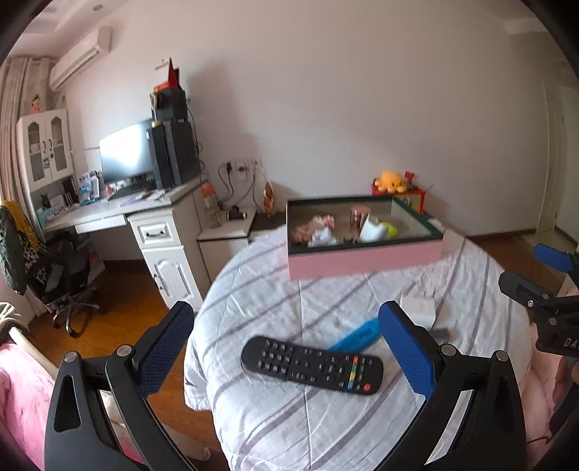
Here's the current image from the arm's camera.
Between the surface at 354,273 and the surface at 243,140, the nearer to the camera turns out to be the surface at 354,273.
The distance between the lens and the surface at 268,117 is 1.22 meters.
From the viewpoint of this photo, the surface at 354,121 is 1.22 meters away.
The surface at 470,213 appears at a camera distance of 1.46 meters.
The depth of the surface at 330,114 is 1.21 meters.
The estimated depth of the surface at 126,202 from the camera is 1.01 meters.
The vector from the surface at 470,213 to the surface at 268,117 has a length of 1.84 meters.
